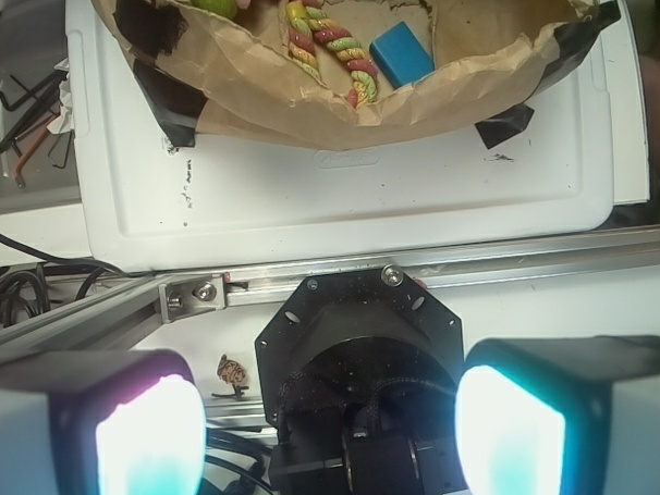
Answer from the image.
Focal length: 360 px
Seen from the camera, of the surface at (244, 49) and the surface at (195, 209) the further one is the surface at (195, 209).
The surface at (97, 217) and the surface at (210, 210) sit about 9.5 cm from each other.
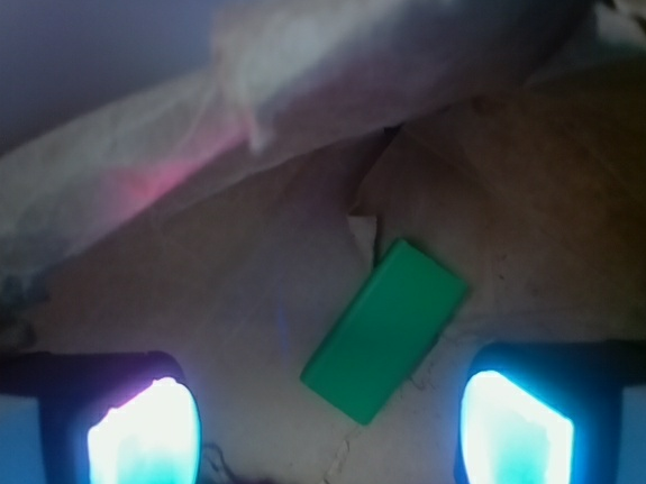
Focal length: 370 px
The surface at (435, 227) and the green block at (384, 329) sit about 4.7 cm from each other.
